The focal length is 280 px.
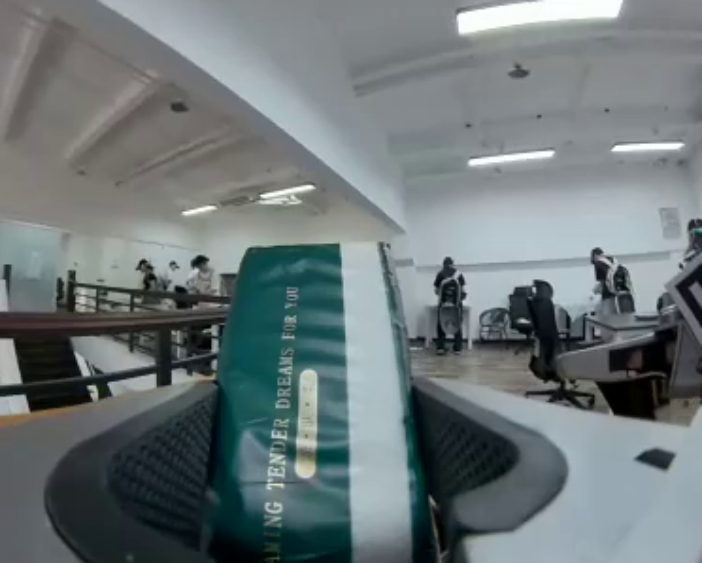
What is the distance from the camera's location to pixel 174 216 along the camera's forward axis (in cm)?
502.8

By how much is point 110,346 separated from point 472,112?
6.585 meters

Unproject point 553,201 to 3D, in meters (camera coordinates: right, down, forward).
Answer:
(3.774, -1.369, 4.649)

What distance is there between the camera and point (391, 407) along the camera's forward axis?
0.090 metres

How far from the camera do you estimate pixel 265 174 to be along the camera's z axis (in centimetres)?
547.5

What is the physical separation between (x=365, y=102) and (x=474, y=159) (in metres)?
1.808

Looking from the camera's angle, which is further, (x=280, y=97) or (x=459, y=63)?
(x=459, y=63)

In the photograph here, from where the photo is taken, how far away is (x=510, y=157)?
375.6cm

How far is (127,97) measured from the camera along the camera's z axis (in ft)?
8.861

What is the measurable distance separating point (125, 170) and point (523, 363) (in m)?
7.876

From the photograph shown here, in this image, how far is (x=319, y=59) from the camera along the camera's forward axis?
222.1 cm

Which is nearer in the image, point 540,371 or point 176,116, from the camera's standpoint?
point 540,371

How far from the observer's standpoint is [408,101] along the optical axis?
11.198 feet

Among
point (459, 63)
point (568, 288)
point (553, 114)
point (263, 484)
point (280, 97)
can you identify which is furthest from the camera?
point (568, 288)

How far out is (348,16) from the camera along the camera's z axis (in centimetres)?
208.5

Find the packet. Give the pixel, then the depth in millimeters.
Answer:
(314,467), 78 millimeters

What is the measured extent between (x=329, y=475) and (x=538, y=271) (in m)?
5.819

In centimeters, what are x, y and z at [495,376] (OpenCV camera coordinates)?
(179.6, 119.8, 338.5)
